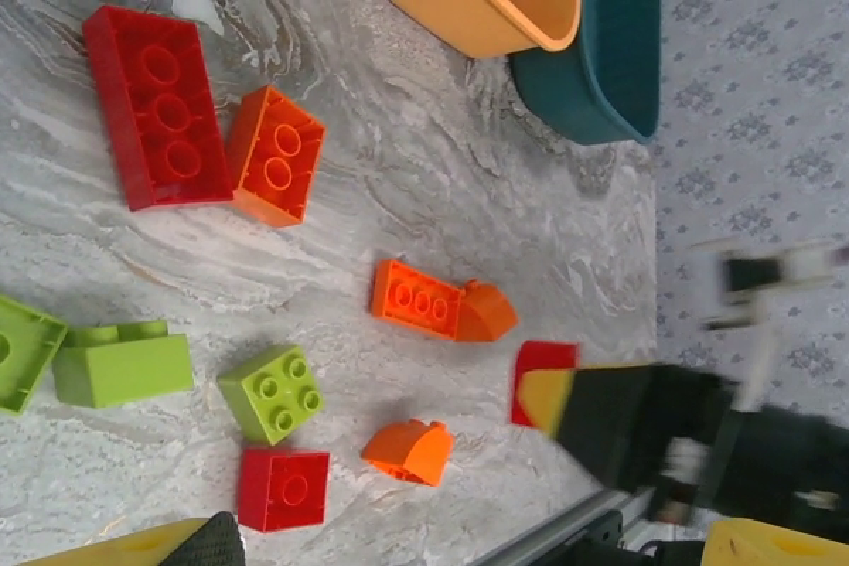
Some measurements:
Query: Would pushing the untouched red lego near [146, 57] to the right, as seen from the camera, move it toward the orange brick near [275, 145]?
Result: yes
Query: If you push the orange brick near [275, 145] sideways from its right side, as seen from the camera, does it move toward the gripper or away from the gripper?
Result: away from the gripper
